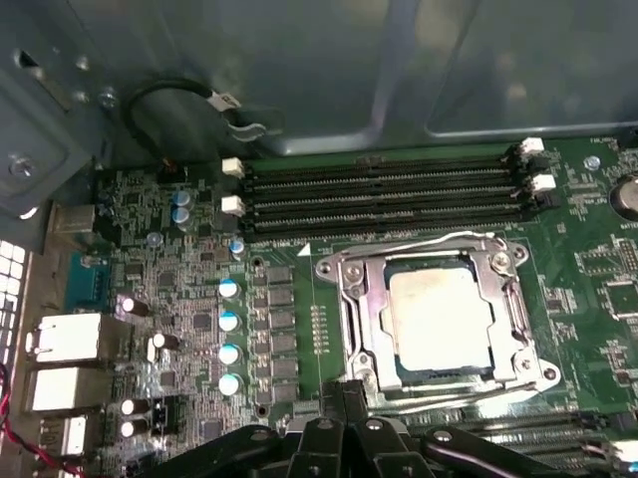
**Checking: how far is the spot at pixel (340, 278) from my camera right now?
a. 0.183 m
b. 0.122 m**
a

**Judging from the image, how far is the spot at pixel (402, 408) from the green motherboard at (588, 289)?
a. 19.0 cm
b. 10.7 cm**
b

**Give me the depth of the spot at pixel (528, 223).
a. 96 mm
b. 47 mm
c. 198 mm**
c

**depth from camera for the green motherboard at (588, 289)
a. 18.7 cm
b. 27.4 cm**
a

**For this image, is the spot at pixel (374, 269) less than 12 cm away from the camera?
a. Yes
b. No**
b

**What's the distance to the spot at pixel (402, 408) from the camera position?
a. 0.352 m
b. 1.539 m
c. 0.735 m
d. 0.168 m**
d

